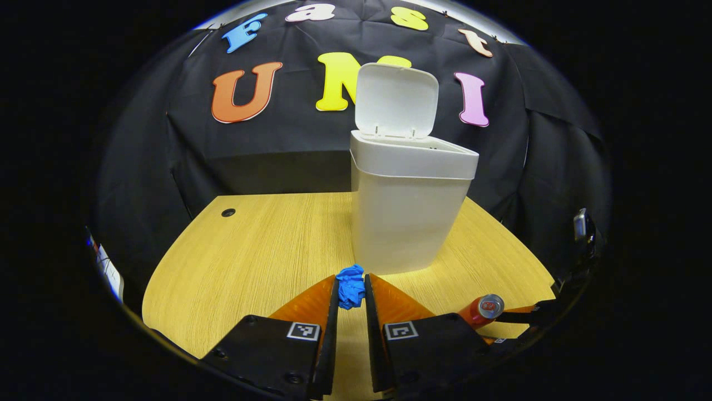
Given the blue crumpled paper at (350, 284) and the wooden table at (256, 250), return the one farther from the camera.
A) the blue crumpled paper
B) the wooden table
B) the wooden table

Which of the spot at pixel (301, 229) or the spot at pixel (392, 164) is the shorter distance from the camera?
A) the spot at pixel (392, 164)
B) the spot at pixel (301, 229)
A) the spot at pixel (392, 164)

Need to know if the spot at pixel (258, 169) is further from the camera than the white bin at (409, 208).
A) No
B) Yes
B) Yes

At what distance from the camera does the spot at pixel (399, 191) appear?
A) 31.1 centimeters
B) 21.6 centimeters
B) 21.6 centimeters

